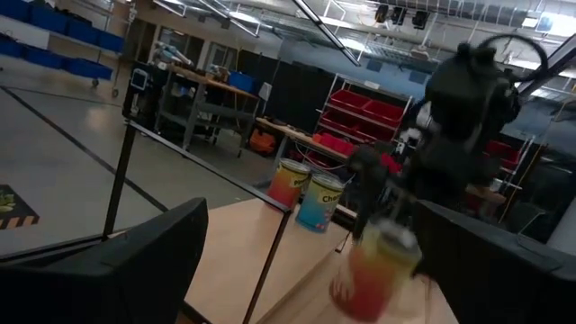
will need to grip the can at column 325, row 190, how wide is it
Roughly is fine.
Answer:
6 cm
What is the maximum extent of the can at column 325, row 190? Roughly is fine.
Answer:
11 cm
